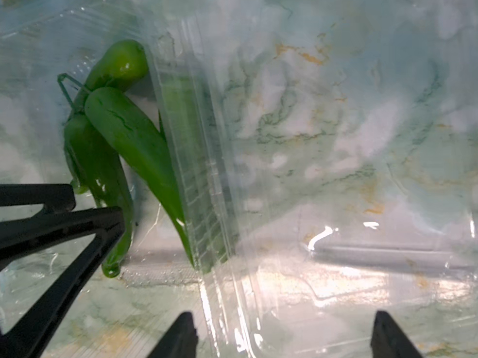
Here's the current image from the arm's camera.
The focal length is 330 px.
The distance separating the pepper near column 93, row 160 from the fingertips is 13.5 centimetres.
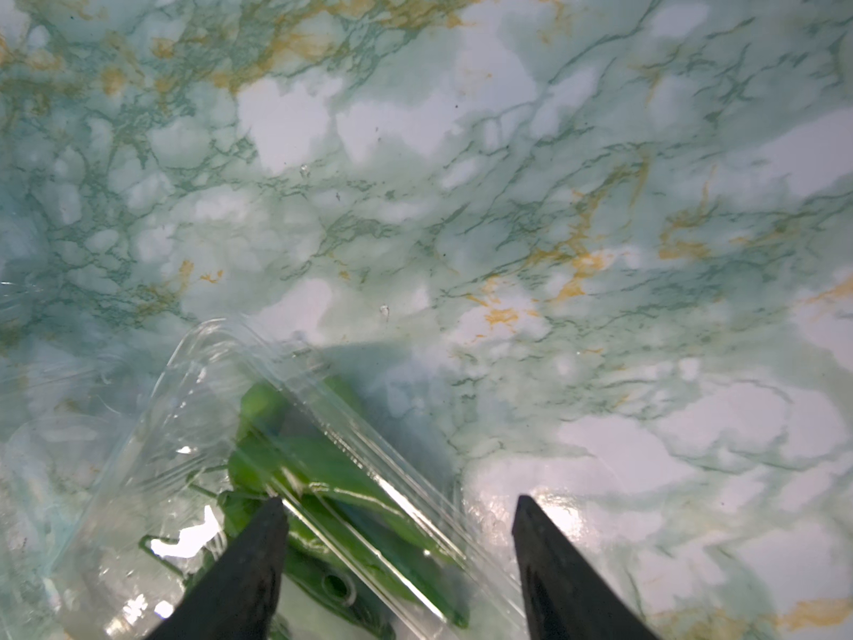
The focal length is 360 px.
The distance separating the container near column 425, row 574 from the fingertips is 9.3 centimetres.
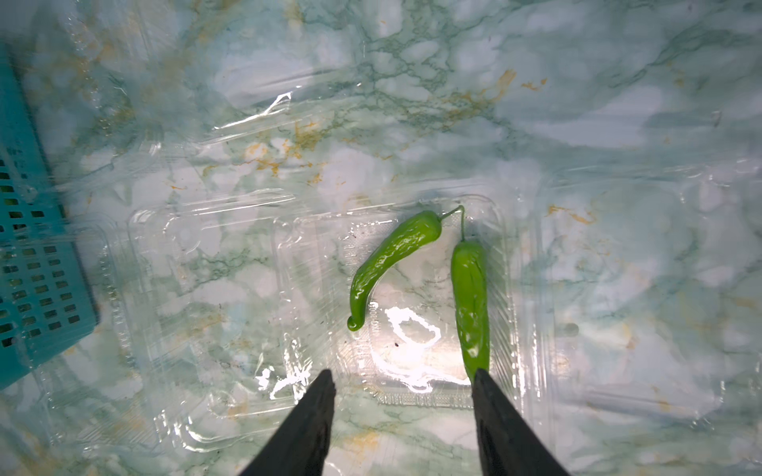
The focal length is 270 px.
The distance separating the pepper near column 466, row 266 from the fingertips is 8.4 centimetres.
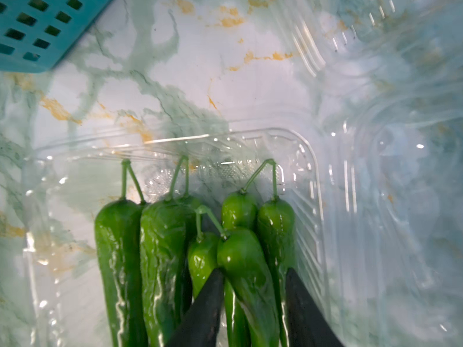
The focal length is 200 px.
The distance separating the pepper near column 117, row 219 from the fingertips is 7.3 centimetres.
